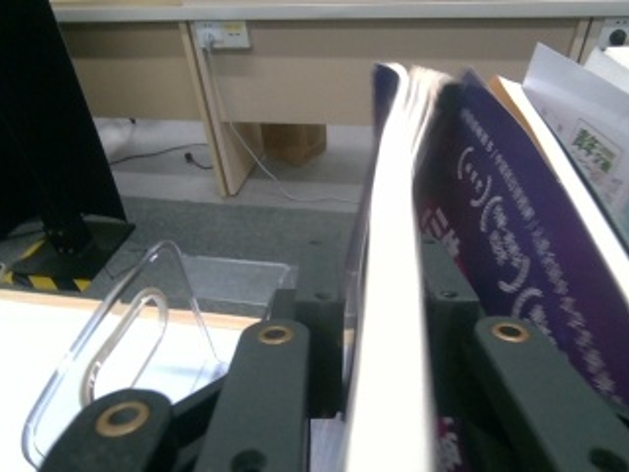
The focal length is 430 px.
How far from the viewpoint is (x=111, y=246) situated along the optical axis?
1.490 metres

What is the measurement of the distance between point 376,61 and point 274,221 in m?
0.667

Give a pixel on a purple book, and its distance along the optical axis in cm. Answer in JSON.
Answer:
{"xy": [512, 236], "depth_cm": 12.6}

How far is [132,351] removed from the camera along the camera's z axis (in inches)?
15.41

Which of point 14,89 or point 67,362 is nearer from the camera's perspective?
point 67,362

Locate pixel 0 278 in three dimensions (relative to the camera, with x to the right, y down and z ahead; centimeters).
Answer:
(-101.8, 13.7, 141.8)

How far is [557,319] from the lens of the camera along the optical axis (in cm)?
9.7

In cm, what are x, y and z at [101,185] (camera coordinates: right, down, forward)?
(-67.9, -16.0, 138.4)

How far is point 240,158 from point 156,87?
16.41 inches

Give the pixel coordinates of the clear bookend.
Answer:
(128,333)

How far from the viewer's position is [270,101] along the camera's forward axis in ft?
4.869

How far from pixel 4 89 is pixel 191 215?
695 mm

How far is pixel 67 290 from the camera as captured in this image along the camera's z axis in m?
1.354

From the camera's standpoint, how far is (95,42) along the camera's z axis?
146.0 centimetres

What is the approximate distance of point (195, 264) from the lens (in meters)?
0.296

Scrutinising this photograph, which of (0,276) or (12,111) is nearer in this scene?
(12,111)

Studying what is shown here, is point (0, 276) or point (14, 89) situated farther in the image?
point (0, 276)

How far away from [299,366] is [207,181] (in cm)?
187.9

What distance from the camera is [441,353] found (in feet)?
0.255
